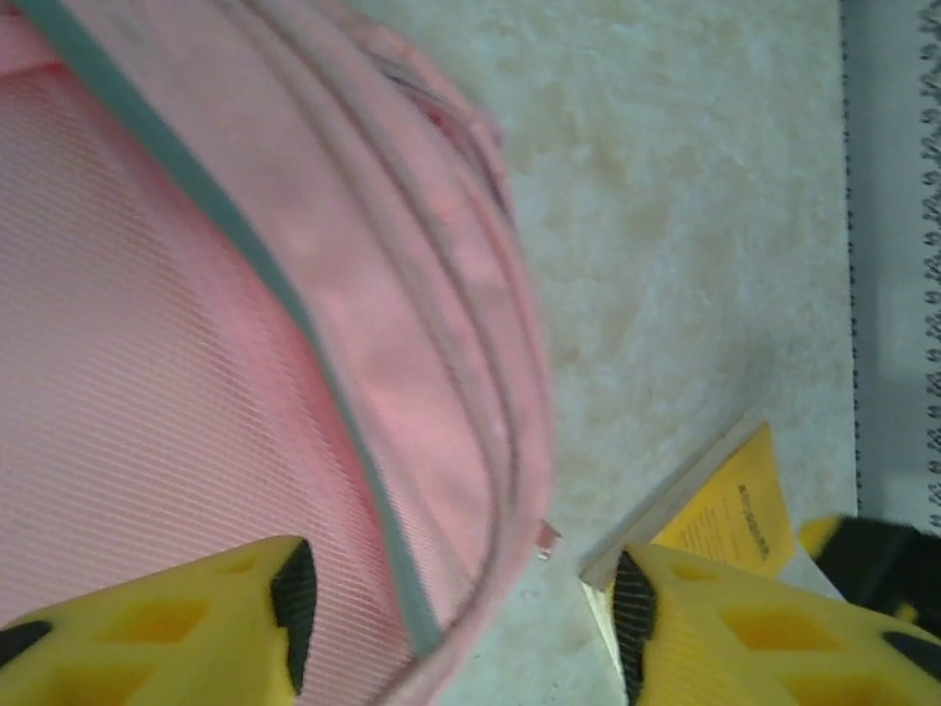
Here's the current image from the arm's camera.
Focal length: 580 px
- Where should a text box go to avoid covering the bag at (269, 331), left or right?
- Right
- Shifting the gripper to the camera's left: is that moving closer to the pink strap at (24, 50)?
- Yes
